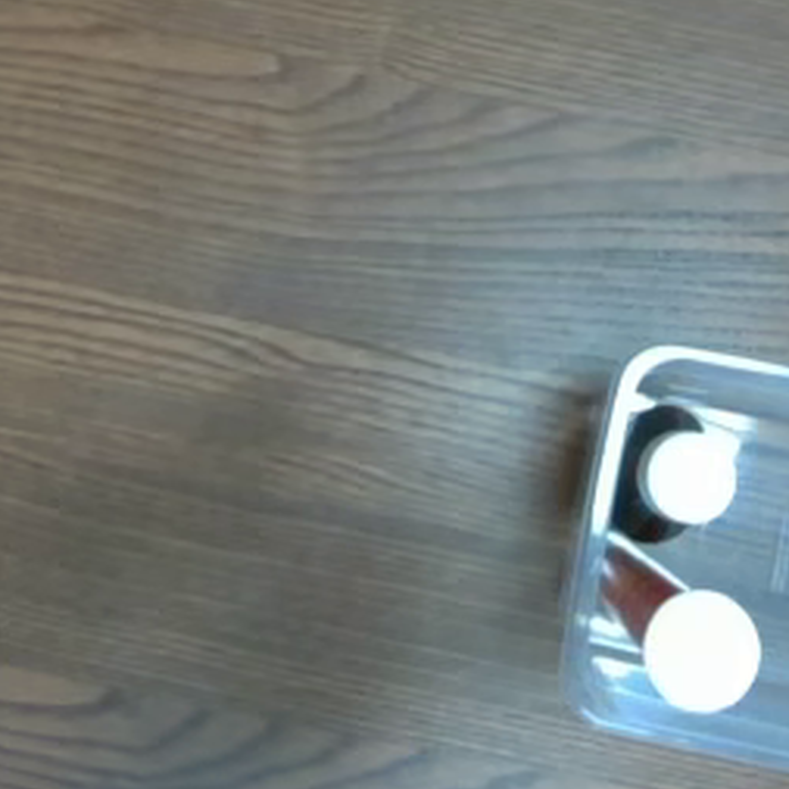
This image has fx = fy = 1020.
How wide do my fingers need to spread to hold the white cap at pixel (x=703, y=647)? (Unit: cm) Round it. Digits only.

3

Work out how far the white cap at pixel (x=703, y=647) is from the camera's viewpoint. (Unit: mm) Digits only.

296

